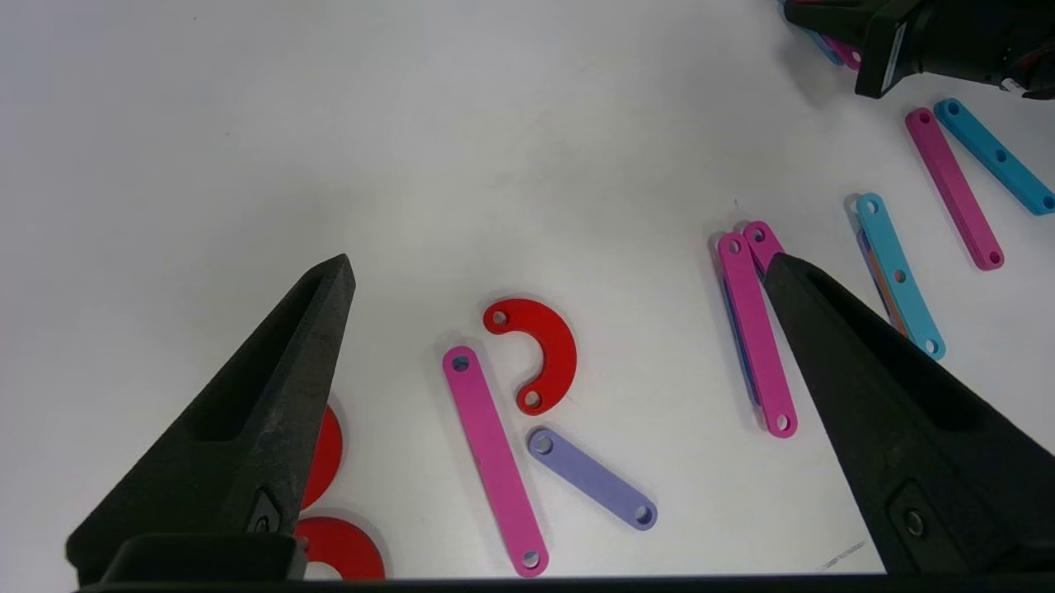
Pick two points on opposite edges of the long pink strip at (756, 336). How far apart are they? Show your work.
Real span ~ 13.0 cm
Edge pixels: (728, 234), (785, 437)
Span in the image = sqrt((785 - 728)**2 + (437 - 234)**2) = 211 px
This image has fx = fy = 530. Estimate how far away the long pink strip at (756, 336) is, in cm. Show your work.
Distance from the camera = focal length * real span / span in the image = 530 * 13.0 / 211 = 32.7 cm
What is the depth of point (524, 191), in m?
0.33
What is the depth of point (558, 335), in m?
0.31
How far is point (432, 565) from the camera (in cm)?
28.6
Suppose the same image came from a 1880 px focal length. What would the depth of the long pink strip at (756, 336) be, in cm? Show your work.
Distance from the camera = focal length * real span / span in the image = 1880 * 13.0 / 211 = 115.8 cm
